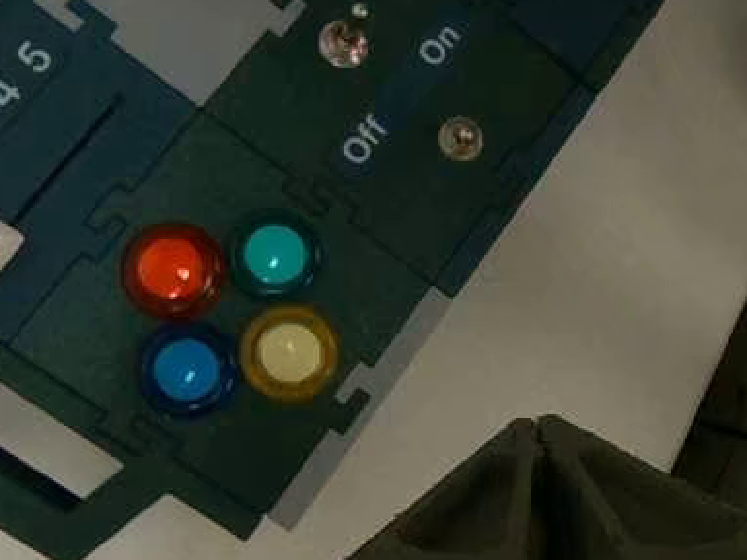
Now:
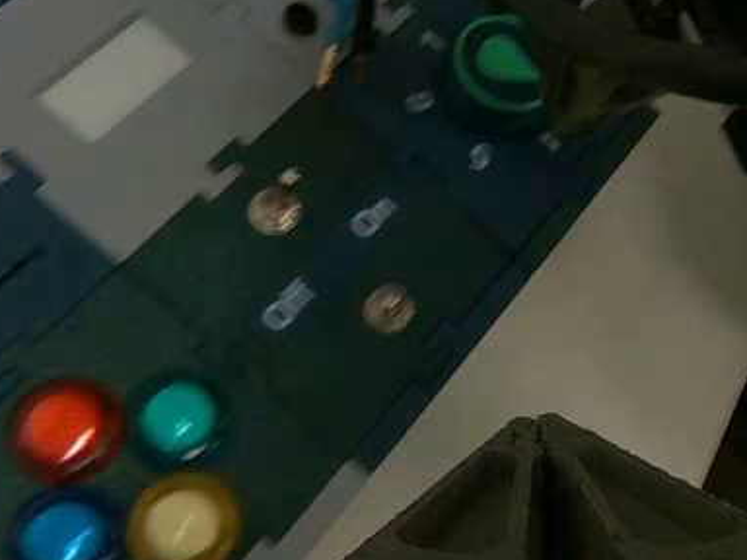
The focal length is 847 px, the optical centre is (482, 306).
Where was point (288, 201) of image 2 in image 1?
[356, 34]
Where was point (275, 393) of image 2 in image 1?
[359, 227]
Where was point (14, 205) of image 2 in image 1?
[90, 53]
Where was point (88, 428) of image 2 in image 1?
[194, 270]
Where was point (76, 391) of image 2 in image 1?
[178, 236]
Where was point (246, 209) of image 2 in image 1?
[315, 44]
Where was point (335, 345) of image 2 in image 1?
[411, 177]
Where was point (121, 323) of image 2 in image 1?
[209, 167]
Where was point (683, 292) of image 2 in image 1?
[735, 102]
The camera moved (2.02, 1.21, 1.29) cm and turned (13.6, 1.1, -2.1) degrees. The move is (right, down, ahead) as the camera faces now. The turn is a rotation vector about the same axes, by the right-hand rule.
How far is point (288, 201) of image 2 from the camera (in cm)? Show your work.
In image 1: (356, 34)
Lens distortion: small
Corrected for the turn = (356, 34) rotated by (-13.6, -1.1, 2.1) degrees = (351, 239)
Shift in x = 351 − 288 = 63 px
Pixels from centre = 351 − 482 = -131 px
Depth = (focal length × move right − pixels from centre × move ahead) ÷ shift = (847 × 2.02 − (-131) × 1.29) ÷ 63 = (1710.94 − (-168.99)) ÷ 63 = 1879.93 ÷ 63 = 29.8 cm
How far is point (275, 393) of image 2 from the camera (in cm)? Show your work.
In image 1: (359, 227)
Lens distortion: small
Corrected for the turn = (359, 227) rotated by (-13.6, -1.1, 2.1) degrees = (341, 424)
Shift in x = 341 − 275 = 66 px
Pixels from centre = 341 − 482 = -141 px
Depth = (focal length × move right − pixels from centre × move ahead) ÷ shift = (847 × 2.02 − (-141) × 1.29) ÷ 66 = (1710.94 − (-181.89)) ÷ 66 = 1892.83 ÷ 66 = 28.7 cm
